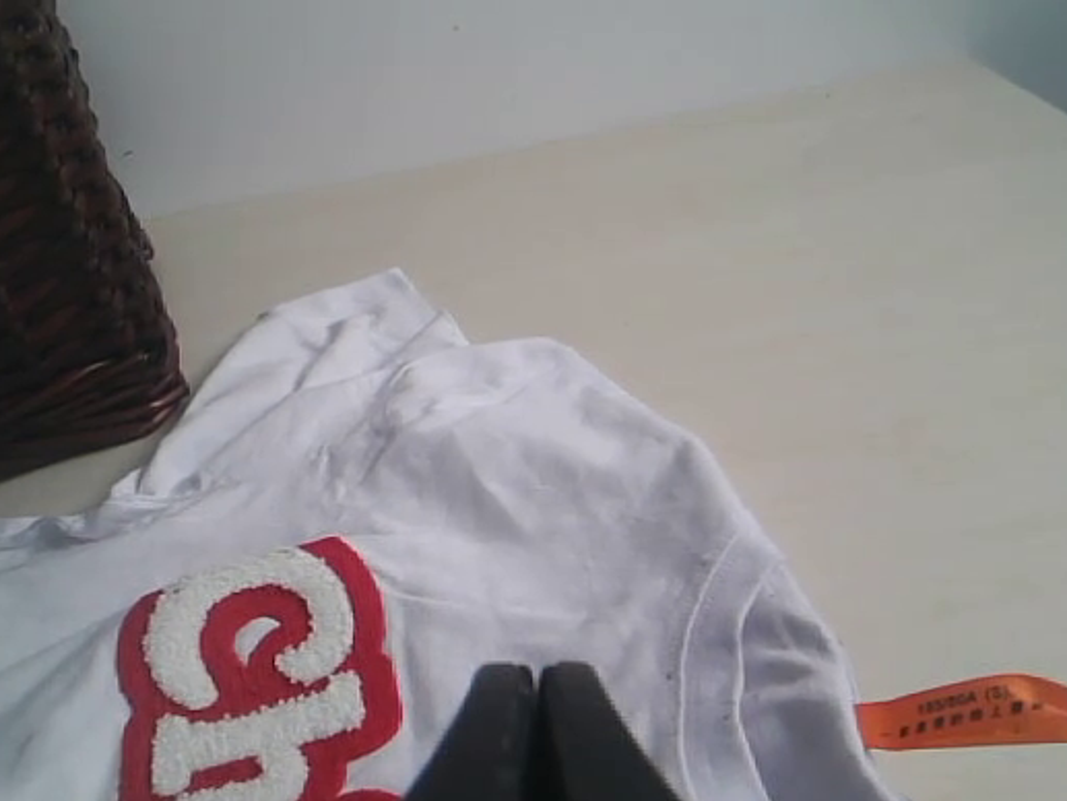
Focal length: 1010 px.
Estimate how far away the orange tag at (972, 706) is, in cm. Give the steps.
Physical size ~ 1.9 cm
Edges: (971, 679), (974, 745)
Size in the image = sqrt((974 - 971)**2 + (745 - 679)**2) = 66 px
Distance from the camera = focal length * physical size / size in the image = 1010 * 1.9 / 66 = 29.1 cm
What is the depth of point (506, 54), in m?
0.617
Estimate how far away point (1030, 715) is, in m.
0.276
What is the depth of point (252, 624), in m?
0.335
